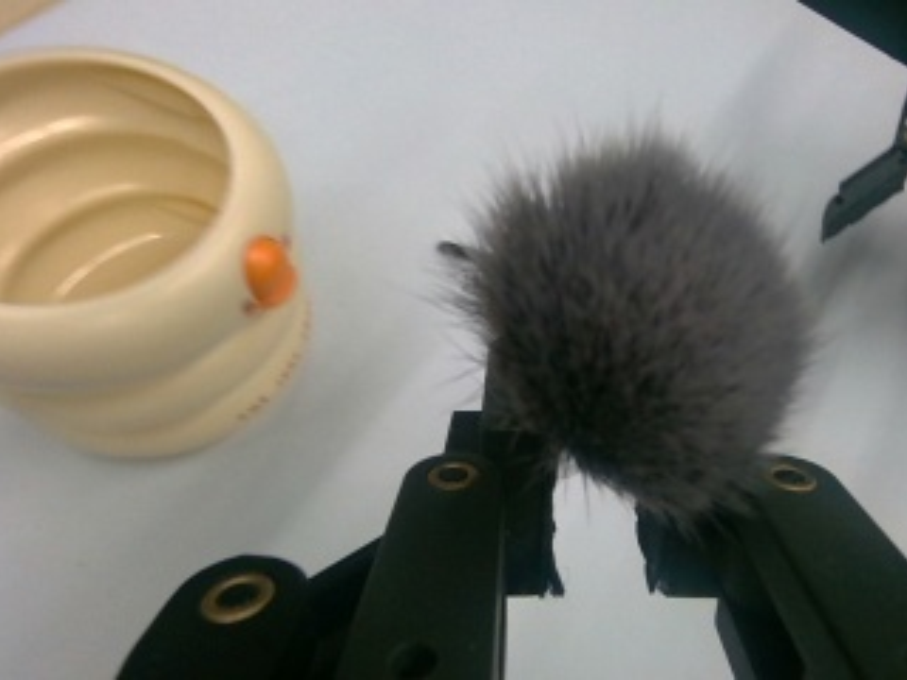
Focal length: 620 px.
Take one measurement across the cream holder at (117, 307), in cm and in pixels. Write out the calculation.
Actual size ≈ 12.5 cm
Opposite edges: (119, 55), (119, 454)
Size in pixels = 454 - 55 = 399 px
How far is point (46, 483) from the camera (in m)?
0.21
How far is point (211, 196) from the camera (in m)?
0.23
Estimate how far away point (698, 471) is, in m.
0.07
